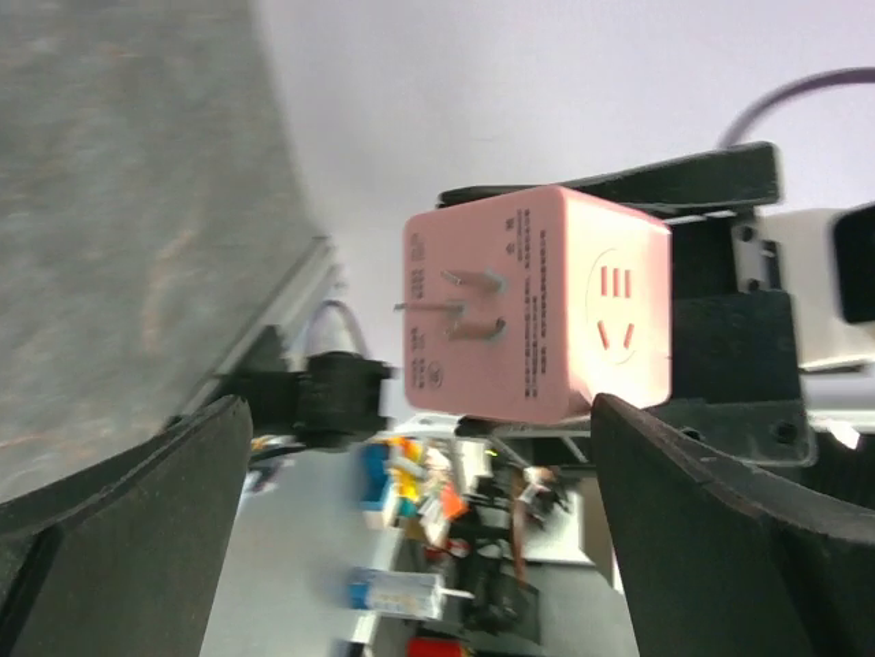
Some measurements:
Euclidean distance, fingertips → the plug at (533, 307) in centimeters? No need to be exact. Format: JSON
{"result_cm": 4}
